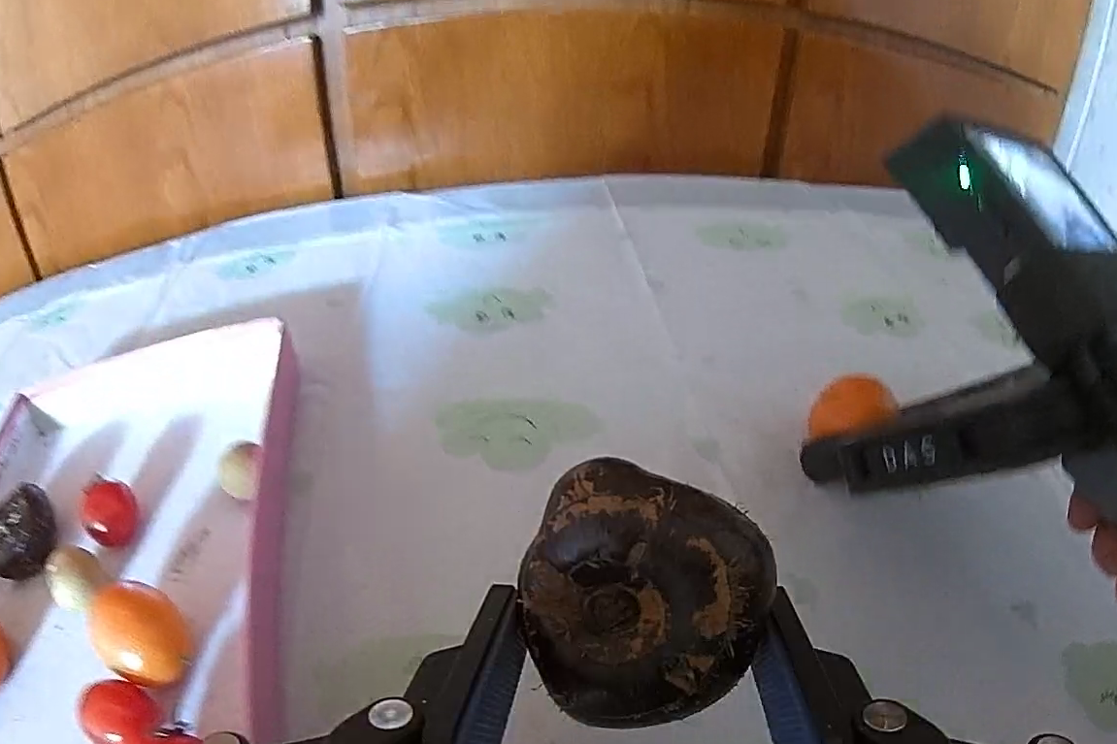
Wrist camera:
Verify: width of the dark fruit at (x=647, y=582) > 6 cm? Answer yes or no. no
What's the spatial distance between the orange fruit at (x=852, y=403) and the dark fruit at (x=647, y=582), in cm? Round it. roughly 17 cm
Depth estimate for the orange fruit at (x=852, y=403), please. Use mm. roughly 242 mm
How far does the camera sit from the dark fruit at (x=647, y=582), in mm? roughly 100 mm
